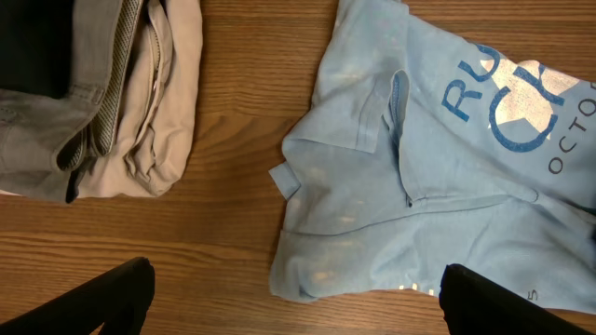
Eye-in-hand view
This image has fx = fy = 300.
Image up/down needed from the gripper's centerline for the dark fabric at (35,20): Up
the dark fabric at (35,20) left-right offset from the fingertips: Left: 14.7 cm
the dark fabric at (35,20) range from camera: 16.7 cm
